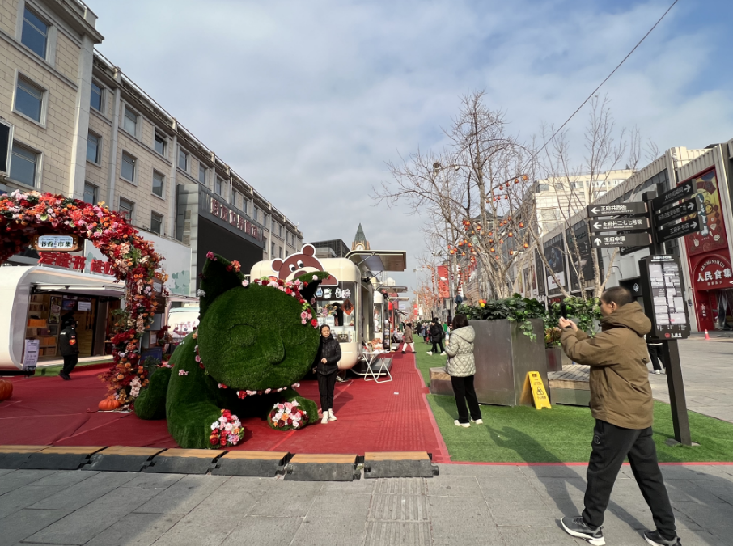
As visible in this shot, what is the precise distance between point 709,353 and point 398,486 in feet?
55.9

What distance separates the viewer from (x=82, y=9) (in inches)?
690

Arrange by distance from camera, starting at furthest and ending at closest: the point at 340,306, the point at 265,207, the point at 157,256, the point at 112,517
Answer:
the point at 265,207
the point at 340,306
the point at 157,256
the point at 112,517

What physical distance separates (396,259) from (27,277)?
35.9ft

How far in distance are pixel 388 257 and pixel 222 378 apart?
8.87 m

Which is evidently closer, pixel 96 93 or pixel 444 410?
pixel 444 410

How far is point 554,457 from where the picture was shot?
14.6 ft

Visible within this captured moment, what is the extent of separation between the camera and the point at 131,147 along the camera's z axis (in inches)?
806

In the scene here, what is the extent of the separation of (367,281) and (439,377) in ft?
15.4

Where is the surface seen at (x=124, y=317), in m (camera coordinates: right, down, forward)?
(-4.67, 0.86, 7.73)

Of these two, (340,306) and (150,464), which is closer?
(150,464)

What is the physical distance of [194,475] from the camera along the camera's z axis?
4.09 meters

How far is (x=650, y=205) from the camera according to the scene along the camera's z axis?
18.1ft

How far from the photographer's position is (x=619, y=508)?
3.19 metres

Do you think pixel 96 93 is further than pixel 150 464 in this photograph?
Yes

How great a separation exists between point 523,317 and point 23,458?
23.3 feet

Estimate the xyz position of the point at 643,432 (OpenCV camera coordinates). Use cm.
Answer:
(190, 109, 275)

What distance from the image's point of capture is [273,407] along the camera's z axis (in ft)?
19.4

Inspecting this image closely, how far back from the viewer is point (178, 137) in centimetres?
2475

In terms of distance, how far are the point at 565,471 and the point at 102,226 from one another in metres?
8.27

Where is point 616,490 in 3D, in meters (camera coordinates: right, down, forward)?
(2.20, 1.91, 3.52)

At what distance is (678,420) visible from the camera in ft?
15.8

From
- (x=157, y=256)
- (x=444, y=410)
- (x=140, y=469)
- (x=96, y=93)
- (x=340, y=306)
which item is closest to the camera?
(x=140, y=469)
